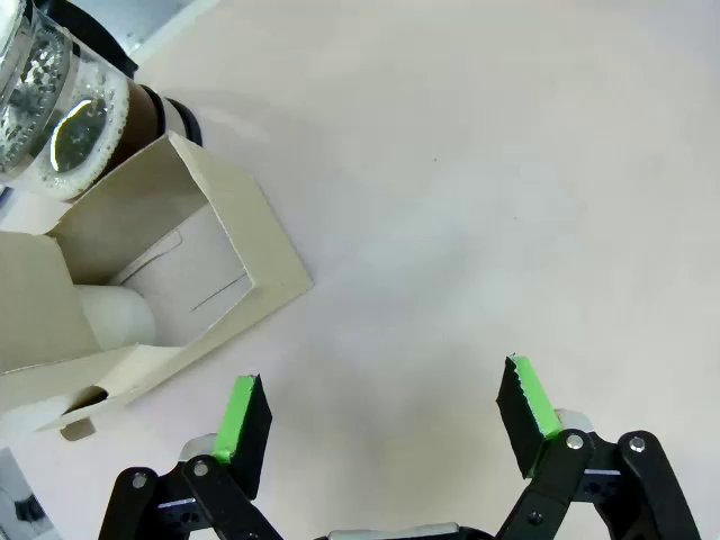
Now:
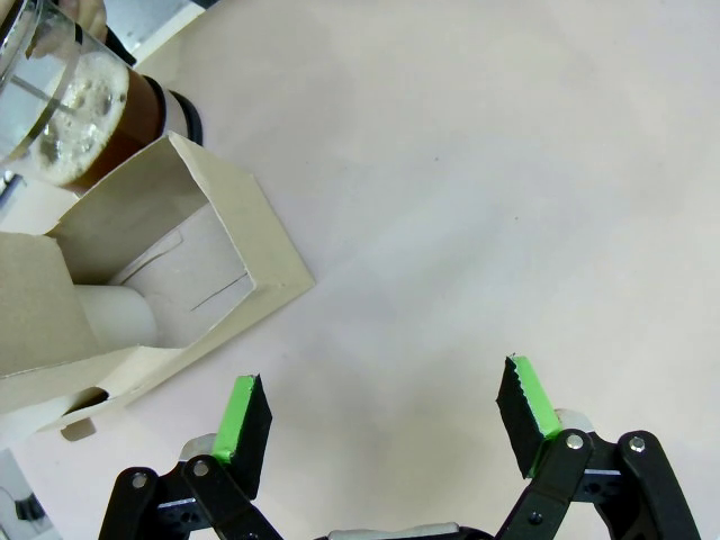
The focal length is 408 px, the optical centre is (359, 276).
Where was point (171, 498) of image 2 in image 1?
on the gripper
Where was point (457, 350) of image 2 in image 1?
[456, 350]
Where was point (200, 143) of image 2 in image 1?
[200, 144]
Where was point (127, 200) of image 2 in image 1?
[127, 200]
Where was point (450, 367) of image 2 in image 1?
[449, 367]
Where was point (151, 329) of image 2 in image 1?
[150, 328]
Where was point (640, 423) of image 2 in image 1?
[640, 423]
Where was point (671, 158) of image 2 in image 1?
[669, 157]
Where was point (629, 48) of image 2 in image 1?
[628, 48]
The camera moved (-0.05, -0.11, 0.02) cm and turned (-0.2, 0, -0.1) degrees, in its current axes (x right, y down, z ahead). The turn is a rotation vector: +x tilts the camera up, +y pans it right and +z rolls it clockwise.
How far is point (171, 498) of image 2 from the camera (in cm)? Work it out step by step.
In image 1: it moves with the camera, so can't triangulate
Depth ≈ 8.4 cm
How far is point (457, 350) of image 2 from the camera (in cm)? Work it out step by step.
In image 1: (456, 350)
Lens distortion: small
Without the rotation = (456, 350) rotated by (0.2, 0, 0.1) degrees = (456, 349)
Parallax in x = 456 - 457 = -1 px, too small to triangulate
Depth ≈ 23.2 cm
